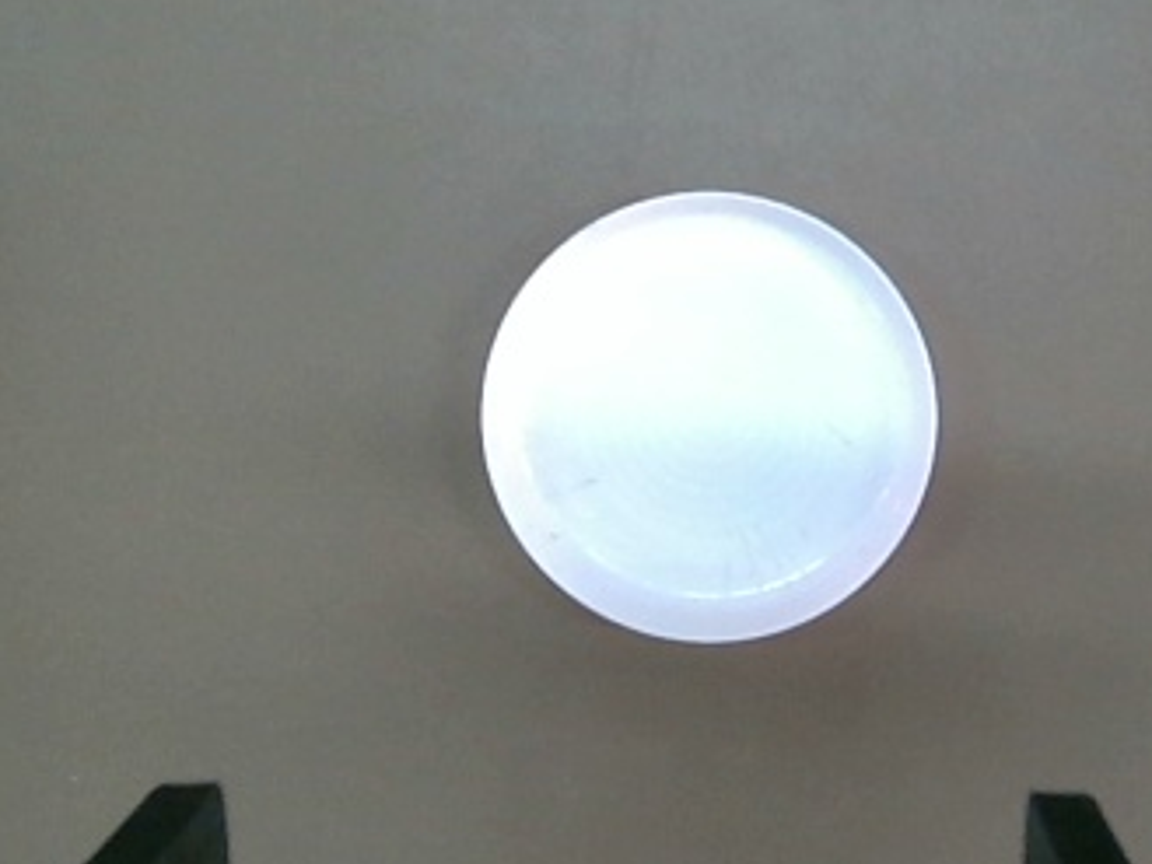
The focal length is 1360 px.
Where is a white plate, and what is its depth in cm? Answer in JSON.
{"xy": [709, 407], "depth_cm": 56.8}
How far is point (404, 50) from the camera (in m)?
0.56
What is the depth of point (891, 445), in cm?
56.3
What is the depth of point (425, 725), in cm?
58.8
